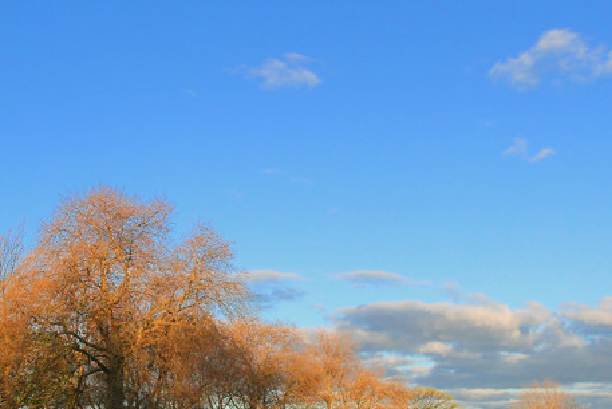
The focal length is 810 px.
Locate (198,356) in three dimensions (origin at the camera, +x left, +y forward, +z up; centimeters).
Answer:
(524, 3916, -742)

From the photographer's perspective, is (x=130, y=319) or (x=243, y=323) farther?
(x=243, y=323)

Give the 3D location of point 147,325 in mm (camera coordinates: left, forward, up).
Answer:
(7747, 39102, -5919)

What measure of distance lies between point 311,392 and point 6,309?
136 feet

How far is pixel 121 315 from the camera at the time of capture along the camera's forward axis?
39.0 metres

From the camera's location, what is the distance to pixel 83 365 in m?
41.2

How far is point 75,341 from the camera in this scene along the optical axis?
38.8m

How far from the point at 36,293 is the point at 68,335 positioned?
2.66 metres

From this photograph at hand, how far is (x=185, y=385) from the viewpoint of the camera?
38907 millimetres

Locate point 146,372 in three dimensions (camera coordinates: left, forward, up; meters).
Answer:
(7.77, 38.75, -8.18)

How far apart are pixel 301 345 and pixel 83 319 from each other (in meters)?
39.7

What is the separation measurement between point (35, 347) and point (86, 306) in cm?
310

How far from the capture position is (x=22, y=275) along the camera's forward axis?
137 feet

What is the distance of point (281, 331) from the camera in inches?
2768

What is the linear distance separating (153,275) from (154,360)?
4.29 m

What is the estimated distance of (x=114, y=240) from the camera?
39.5 meters

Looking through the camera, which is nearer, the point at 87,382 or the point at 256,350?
the point at 87,382

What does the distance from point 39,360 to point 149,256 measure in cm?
736

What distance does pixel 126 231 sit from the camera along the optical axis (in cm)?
3989

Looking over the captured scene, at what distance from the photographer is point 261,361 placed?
6638 cm

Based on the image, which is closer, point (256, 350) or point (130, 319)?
point (130, 319)
